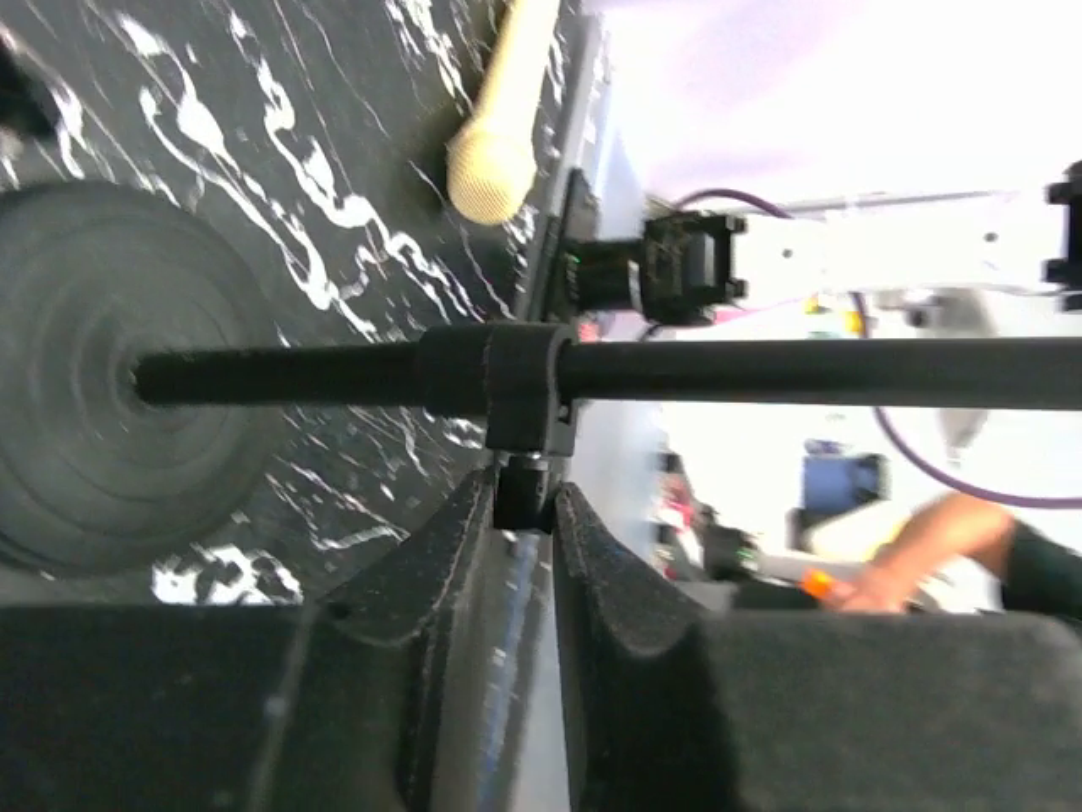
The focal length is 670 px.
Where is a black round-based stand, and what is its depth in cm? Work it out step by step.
Position in the image: (114, 481)
Endpoints: (139, 192), (139, 564)
Size in pixels = 564 - 192 = 372 px
Physical size ≈ 11.6 cm
Distance from the camera = focal length × physical size / size in pixels = 670 × 11.6 / 372 = 20.9 cm
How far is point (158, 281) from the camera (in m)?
0.21
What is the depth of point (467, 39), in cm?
39.7
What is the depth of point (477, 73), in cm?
41.0
